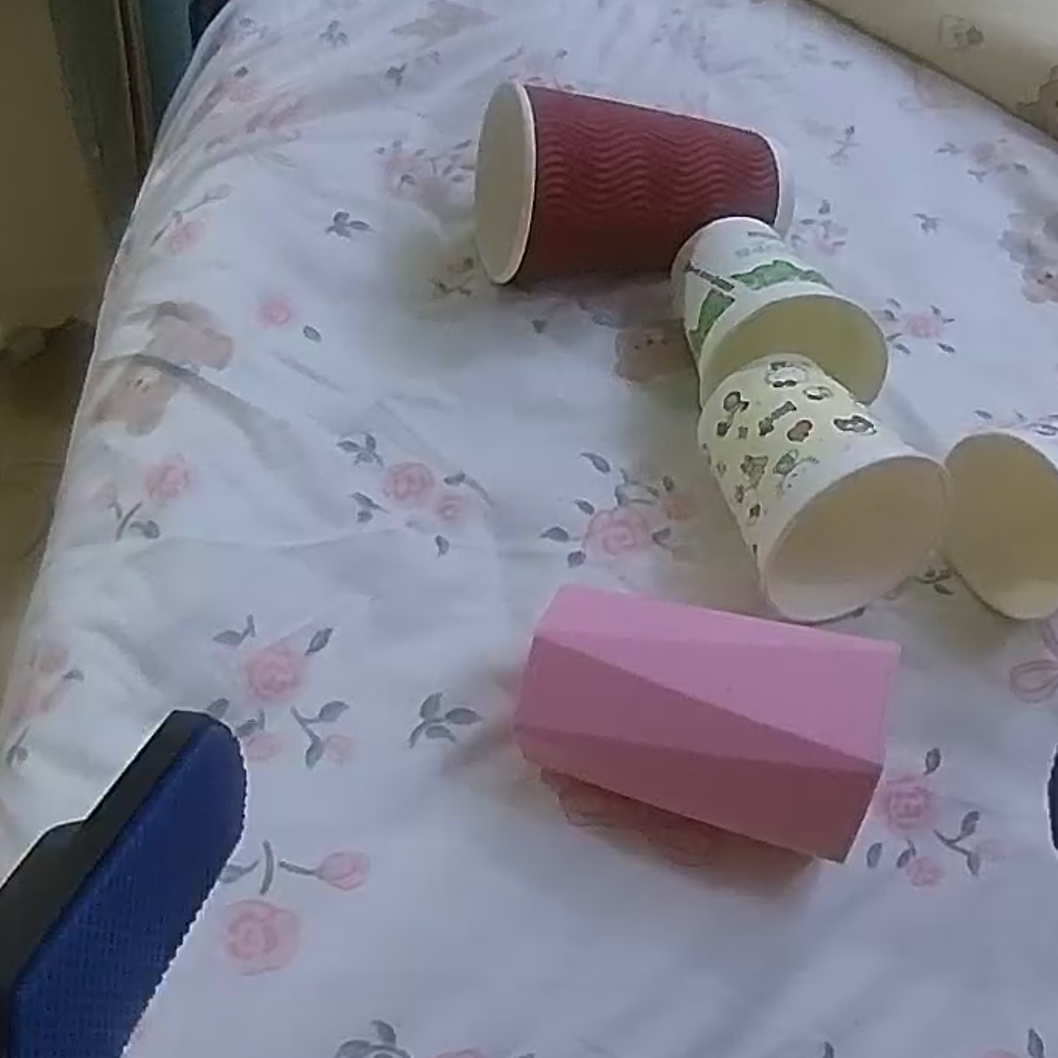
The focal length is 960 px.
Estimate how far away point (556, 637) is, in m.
0.24
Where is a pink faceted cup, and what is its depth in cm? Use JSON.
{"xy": [705, 733], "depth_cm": 23.2}
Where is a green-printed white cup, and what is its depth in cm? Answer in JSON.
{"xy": [770, 304], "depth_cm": 31.9}
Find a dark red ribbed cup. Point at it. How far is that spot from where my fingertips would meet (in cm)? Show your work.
Where the fingertips would meet: pixel (641, 700), depth ≈ 13.1 cm
Dark red ribbed cup: pixel (621, 182), depth ≈ 36.9 cm
Forward = object depth - fingertip depth = 36.9 - 13.1 = 23.8 cm
Right of the fingertips ≈ -0.8 cm
Down from the fingertips ≈ -14.2 cm
Straight-line distance = √(forward² + right² + down²) = √(23.8² + (-0.8)² + (-14.2)²) = 27.7 cm
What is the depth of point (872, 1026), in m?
0.22
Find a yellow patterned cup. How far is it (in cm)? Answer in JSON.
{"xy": [817, 480], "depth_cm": 27.5}
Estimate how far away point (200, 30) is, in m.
0.49
